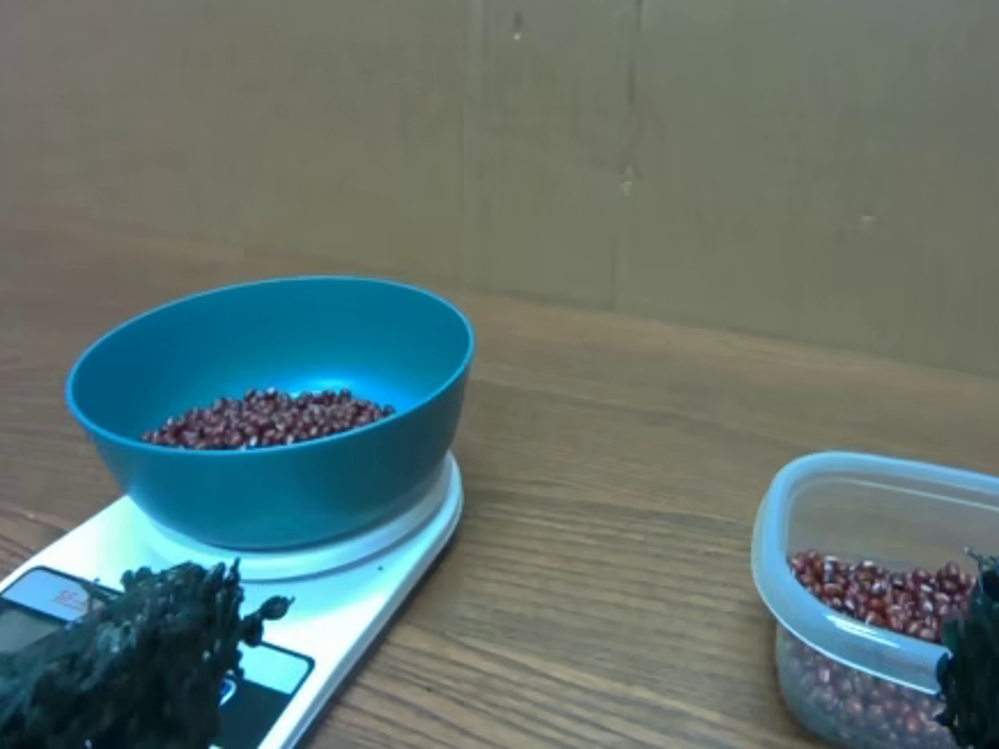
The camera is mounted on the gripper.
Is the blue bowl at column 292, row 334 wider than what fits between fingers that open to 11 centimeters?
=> yes
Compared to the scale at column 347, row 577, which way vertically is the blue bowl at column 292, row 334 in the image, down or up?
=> up
